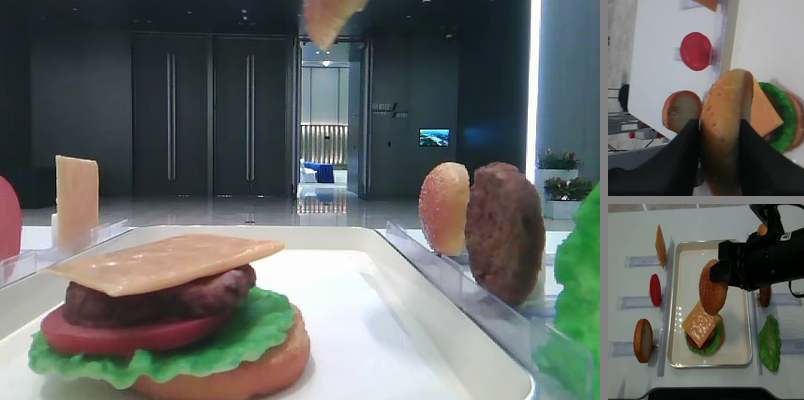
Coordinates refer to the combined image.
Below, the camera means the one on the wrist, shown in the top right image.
By my estimate, the bun at <726, 118> is 10.2 centimetres from the camera.
By my estimate, the point at <763, 66> is 35.7 centimetres from the camera.
By my estimate, the point at <767, 171> is 6.6 centimetres from the camera.
By my estimate, the point at <614, 43> is 361.3 centimetres from the camera.
By my estimate, the point at <638, 174> is 6.6 centimetres from the camera.
By my estimate, the point at <664, 45> is 60.5 centimetres from the camera.
Of the point at <714, 101> and the point at <754, 141>, the one nearer the lens is the point at <754, 141>.
